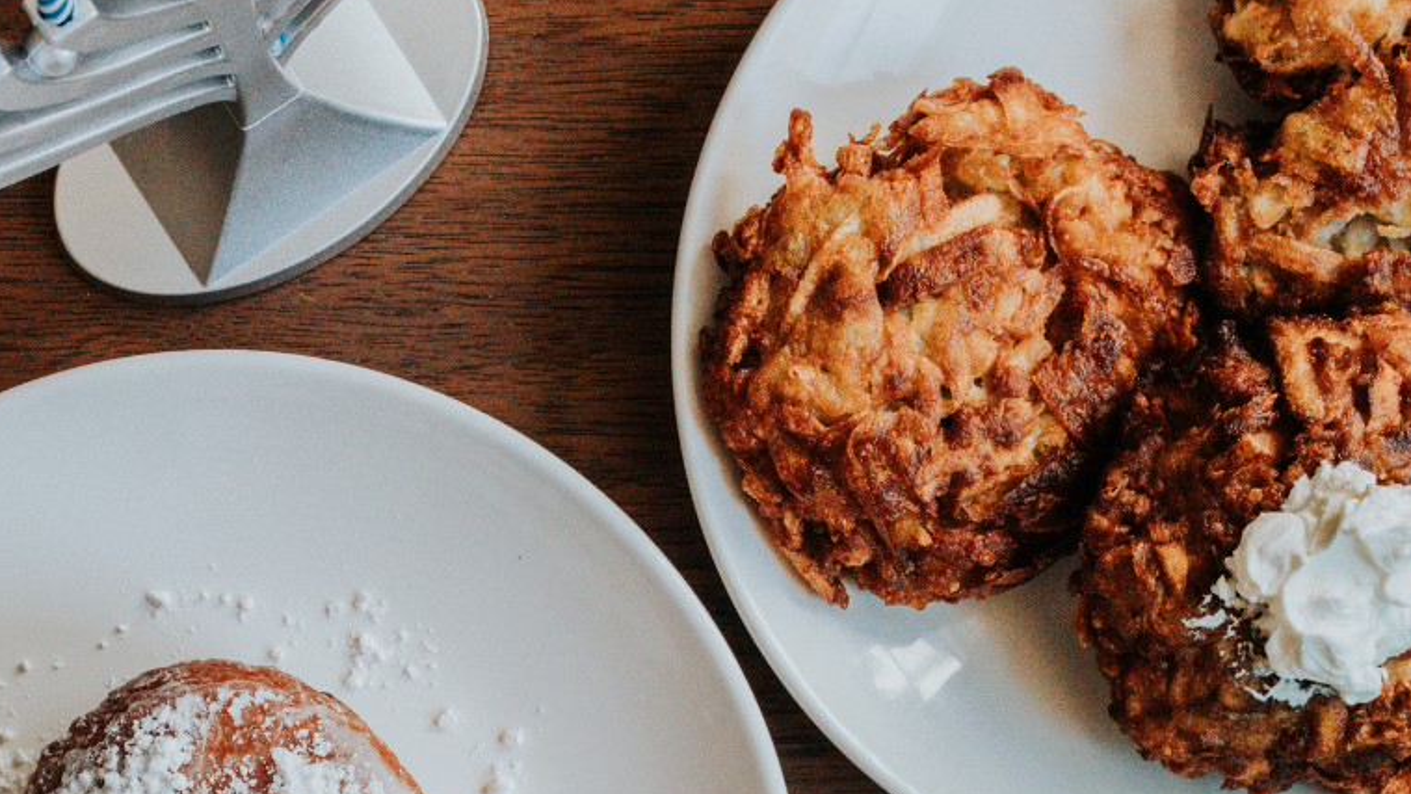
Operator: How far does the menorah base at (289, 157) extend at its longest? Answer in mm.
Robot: ~85 mm.
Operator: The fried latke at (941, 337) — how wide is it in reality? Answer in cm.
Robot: ~9 cm.
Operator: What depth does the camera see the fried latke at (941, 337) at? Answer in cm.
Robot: ~26 cm.
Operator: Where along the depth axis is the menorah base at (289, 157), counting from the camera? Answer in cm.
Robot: ~29 cm.
